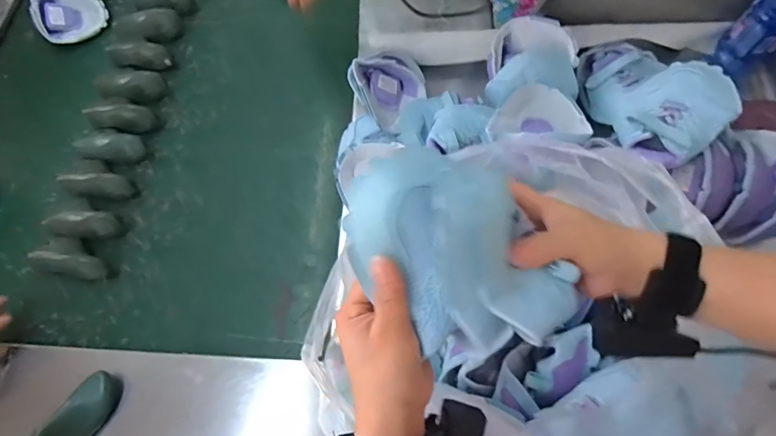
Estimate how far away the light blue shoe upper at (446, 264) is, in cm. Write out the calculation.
Opposite edges: (389, 155), (541, 345)
Physical span ≈ 16.4 cm
Span in the image = √((541 - 389)² + (345 - 155)²) = 243 px
Focal length ≈ 440 px
Depth = focal length · physical span / span in the image = 440 · 16.4 / 243 = 29.7 cm
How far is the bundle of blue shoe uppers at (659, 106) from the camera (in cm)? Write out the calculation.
Opposite edges: (577, 74), (741, 113)
Physical span ≈ 23.0 cm
Span in the image = √((741 - 577)² + (113 - 74)²) = 169 px
Depth = focal length · physical span / span in the image = 440 · 23.0 / 169 = 59.9 cm
